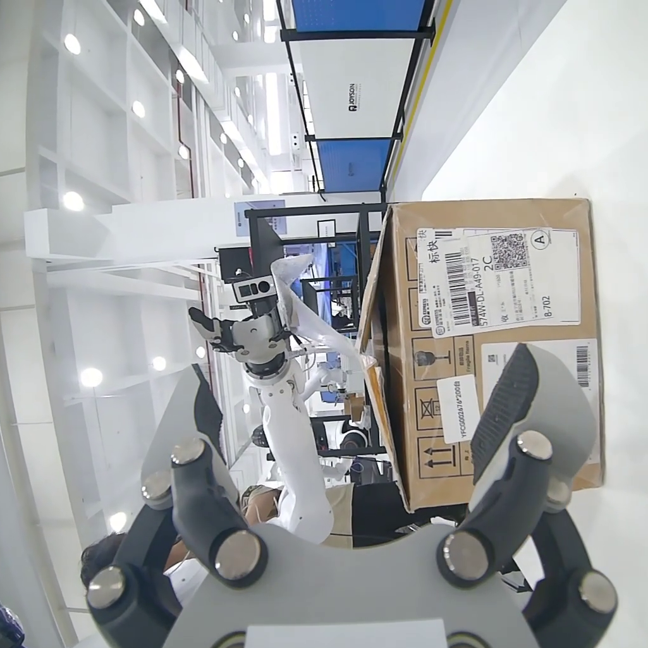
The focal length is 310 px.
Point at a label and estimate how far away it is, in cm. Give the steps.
Location: (455, 392)
Edge pixels: (455, 376), (464, 440)
Apparent span = √((464 - 455)² + (440 - 376)²) = 65 px
Actual span ≈ 5.0 cm
Distance = focal length × actual span / apparent span = 310 × 5.0 / 65 = 23.8 cm
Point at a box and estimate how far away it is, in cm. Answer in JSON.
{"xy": [506, 274], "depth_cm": 23.4}
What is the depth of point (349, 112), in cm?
307.9
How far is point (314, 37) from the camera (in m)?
2.17
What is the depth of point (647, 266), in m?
0.20
